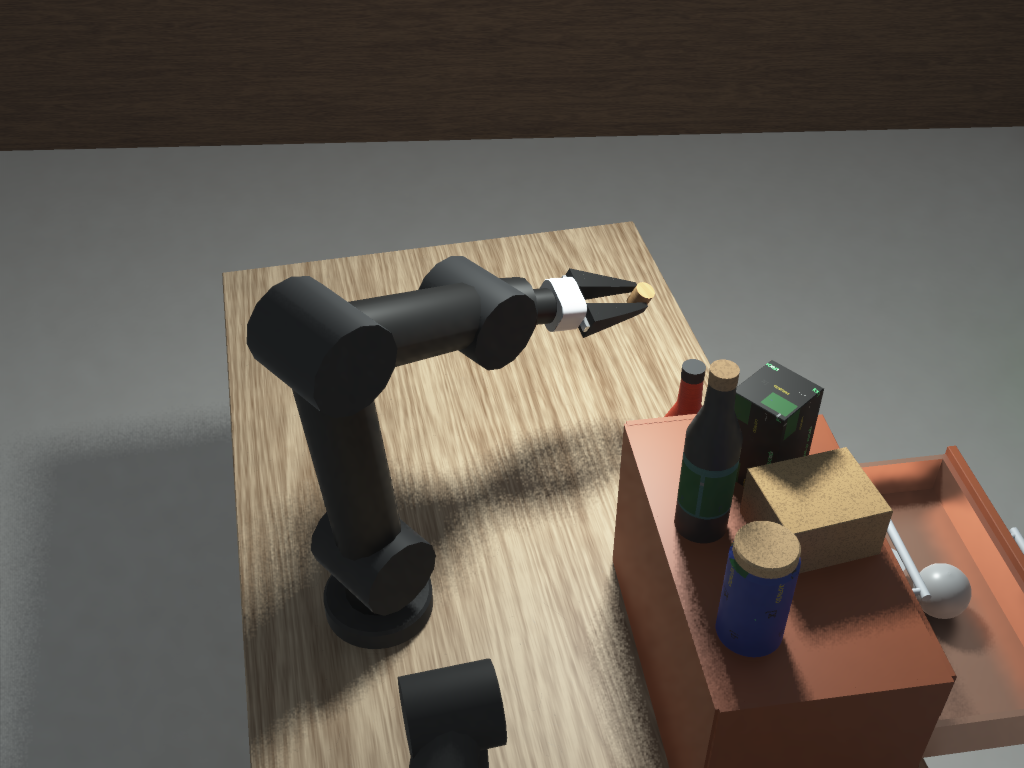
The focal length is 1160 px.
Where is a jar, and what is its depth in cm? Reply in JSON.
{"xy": [758, 588], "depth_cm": 111.1}
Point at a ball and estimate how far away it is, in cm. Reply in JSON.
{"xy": [945, 591], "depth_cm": 138.4}
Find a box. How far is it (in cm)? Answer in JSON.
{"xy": [820, 506], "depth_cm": 124.8}
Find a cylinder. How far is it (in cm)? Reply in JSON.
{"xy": [641, 293], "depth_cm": 163.2}
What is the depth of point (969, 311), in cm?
335.2
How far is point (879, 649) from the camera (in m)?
1.195
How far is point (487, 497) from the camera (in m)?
1.710
